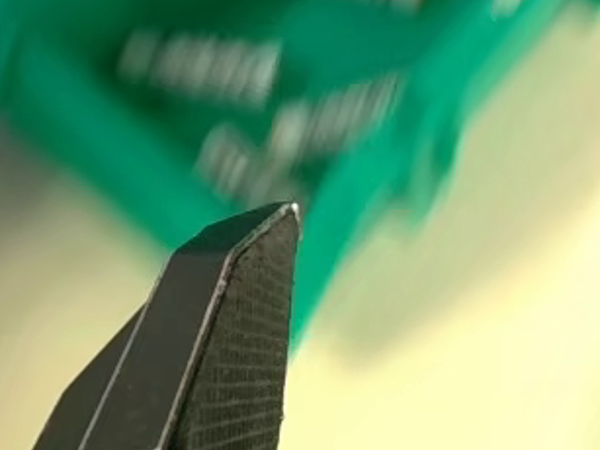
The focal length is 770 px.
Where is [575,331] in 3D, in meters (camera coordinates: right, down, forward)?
(0.077, 0.030, 0.211)

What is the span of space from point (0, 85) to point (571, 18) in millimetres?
171

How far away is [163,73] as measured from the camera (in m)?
0.236

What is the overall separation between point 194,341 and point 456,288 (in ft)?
0.523

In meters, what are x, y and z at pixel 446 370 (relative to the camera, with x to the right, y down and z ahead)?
(0.041, 0.040, 0.213)

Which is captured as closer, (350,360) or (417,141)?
(417,141)

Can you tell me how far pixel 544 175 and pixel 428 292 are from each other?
0.164 ft

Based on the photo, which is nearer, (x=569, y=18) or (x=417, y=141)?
(x=417, y=141)

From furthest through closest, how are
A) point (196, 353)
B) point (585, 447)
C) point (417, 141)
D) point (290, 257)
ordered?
point (585, 447)
point (417, 141)
point (290, 257)
point (196, 353)

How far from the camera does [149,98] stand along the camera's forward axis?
237 mm

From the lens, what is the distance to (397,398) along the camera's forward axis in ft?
0.696

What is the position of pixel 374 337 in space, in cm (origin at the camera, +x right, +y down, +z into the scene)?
(2.1, 3.1, 21.7)

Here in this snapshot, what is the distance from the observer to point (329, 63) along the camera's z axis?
23.4 centimetres

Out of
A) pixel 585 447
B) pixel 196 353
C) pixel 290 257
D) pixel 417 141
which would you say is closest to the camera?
pixel 196 353

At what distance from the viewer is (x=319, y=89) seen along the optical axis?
0.765ft

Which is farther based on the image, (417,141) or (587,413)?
(587,413)

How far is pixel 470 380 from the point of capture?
21.1 cm

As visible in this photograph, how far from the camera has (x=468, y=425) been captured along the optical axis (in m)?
0.208

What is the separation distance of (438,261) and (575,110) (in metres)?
0.065

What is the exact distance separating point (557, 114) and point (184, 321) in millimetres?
187

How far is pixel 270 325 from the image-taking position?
8.8 centimetres

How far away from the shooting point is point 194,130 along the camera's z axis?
0.768 feet

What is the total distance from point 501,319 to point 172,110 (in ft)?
0.377
